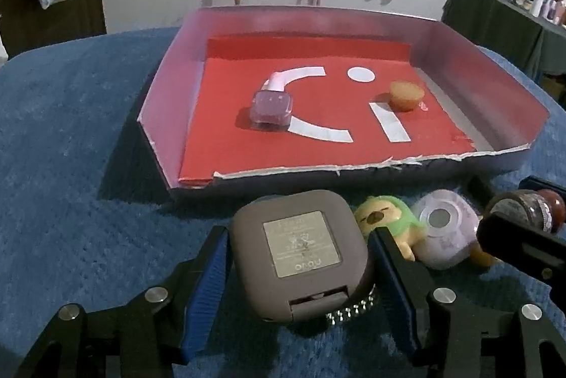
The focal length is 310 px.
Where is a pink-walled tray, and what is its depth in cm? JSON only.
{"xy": [169, 84], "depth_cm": 21.0}
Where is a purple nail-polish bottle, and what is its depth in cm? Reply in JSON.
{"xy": [270, 106], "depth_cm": 25.7}
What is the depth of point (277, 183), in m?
0.183
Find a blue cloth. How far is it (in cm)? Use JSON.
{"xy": [49, 155], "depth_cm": 21.2}
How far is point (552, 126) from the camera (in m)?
0.332
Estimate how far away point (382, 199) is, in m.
0.177
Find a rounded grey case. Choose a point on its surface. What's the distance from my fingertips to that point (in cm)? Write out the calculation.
Where the fingertips would meet: pixel (296, 236), depth ≈ 13.1 cm
Rounded grey case: pixel (301, 254), depth ≈ 10.4 cm
Ahead = object depth - fingertip depth = 10.4 - 13.1 = -2.7 cm
Right of the fingertips ≈ 0.2 cm
Down from the fingertips ≈ 0.0 cm
Distance = sqrt(ahead^2 + right^2 + down^2) = sqrt((-2.7)^2 + 0.2^2 + 0.0^2) = 2.7 cm
